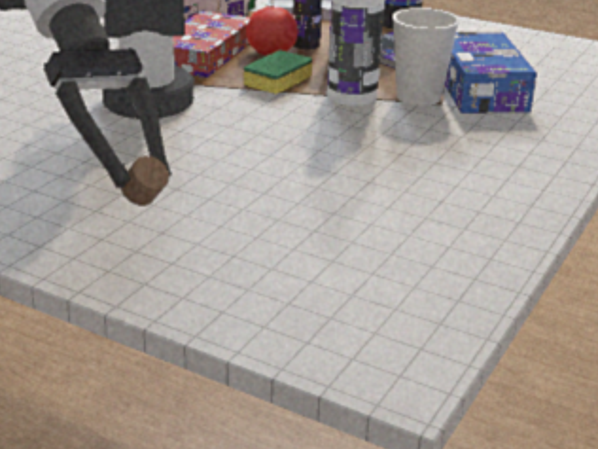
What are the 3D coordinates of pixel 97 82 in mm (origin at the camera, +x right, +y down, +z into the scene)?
(-194, -137, 942)

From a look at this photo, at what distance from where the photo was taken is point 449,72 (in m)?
1.38

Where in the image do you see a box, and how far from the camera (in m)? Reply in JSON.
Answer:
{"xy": [489, 74], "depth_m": 1.300}

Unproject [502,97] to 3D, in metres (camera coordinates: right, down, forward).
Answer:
(0.267, -0.168, 1.317)

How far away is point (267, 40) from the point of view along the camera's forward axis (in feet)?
4.78

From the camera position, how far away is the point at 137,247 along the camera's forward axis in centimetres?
100.3

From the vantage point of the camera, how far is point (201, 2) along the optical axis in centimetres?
157.0

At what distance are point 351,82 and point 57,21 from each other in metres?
0.48

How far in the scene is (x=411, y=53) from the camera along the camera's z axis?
4.282 feet

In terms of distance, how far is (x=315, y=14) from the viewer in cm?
150.3

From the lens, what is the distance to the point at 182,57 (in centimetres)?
141.2

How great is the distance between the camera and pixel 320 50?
1.53m

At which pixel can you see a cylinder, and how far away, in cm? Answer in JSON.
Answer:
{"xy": [144, 180], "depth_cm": 89.9}
